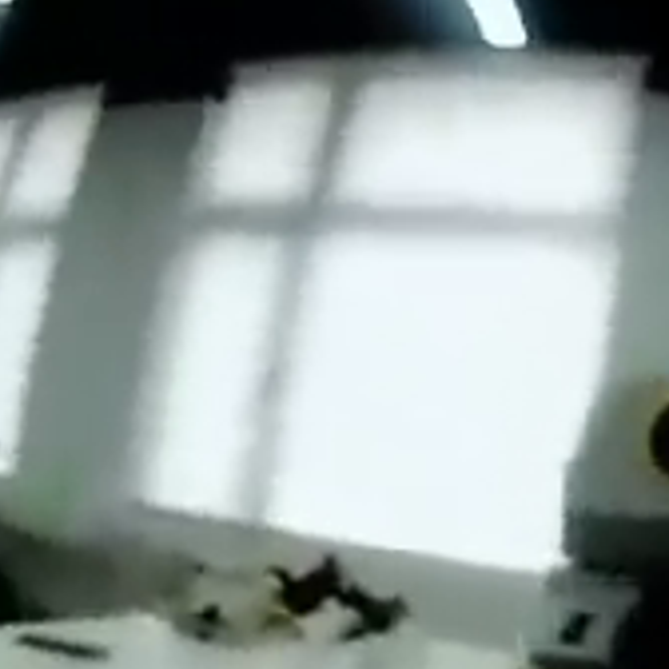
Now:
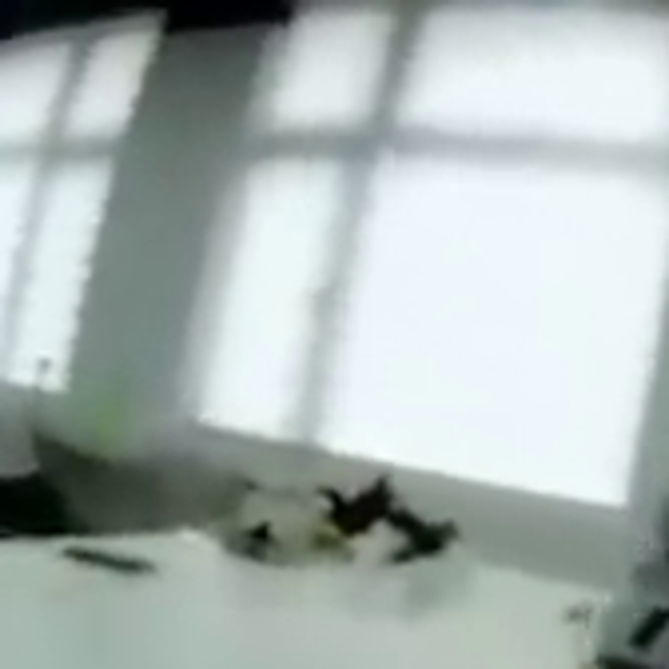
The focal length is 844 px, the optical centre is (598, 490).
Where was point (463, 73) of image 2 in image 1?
[399, 146]
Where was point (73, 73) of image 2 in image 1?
[16, 148]
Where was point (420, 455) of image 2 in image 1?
[367, 532]
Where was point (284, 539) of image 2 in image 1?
[234, 620]
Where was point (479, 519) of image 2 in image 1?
[428, 594]
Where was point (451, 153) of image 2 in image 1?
[389, 226]
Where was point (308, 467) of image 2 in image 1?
[256, 547]
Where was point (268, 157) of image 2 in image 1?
[210, 233]
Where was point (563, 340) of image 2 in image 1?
[505, 410]
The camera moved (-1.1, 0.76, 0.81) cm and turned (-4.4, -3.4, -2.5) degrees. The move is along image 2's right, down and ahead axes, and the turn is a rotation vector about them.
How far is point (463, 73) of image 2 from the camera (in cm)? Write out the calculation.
Same point in image 1: (399, 146)
Lens distortion: too large to triangulate
Depth by eye ~ 264.4 cm
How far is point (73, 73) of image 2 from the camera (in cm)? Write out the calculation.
Same point in image 1: (16, 148)
Lens distortion: too large to triangulate
Depth by eye ~ 290.1 cm
